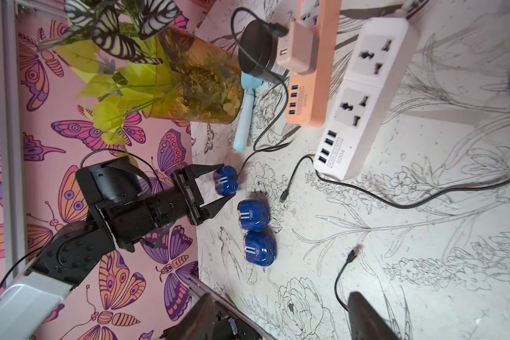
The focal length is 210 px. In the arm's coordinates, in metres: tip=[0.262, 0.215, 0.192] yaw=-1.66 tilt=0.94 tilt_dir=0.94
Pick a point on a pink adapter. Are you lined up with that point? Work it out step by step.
Pink adapter: pixel (297, 48)
Where the gripper would land if lowered vertically: (419, 234)
Error right in the image ≈ -0.103 m
Error up in the image ≈ 0.190 m
Image right, in the arm's axes = (cos(yaw), sin(yaw)) = (cos(-1.66), sin(-1.66)) = (-0.089, -0.996)
Image up, in the arm's axes = (-sin(yaw), cos(yaw)) = (0.996, -0.089)
Move = error right * image right + error up * image up = -0.103 * (-0.089, -0.996) + 0.190 * (0.996, -0.089) = (0.198, 0.086) m
New position = tip + move = (0.262, 0.215) + (0.198, 0.086) = (0.460, 0.301) m
Distance to move = sqrt(0.198^2 + 0.086^2) = 0.216 m
Lined up (within 0.02 m)? 0.216 >= 0.02, so no
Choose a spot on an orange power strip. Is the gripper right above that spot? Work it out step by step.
Orange power strip: pixel (310, 81)
Where the gripper would land if lowered vertically: (419, 234)
Error right in the image ≈ -0.117 m
Error up in the image ≈ 0.169 m
Image right, in the arm's axes = (cos(yaw), sin(yaw)) = (cos(-1.66), sin(-1.66)) = (-0.089, -0.996)
Image up, in the arm's axes = (-sin(yaw), cos(yaw)) = (0.996, -0.089)
Move = error right * image right + error up * image up = -0.117 * (-0.089, -0.996) + 0.169 * (0.996, -0.089) = (0.179, 0.101) m
New position = tip + move = (0.262, 0.215) + (0.179, 0.101) = (0.441, 0.316) m
Distance to move = sqrt(0.179^2 + 0.101^2) = 0.206 m
Lined up (within 0.02 m)? 0.206 >= 0.02, so no
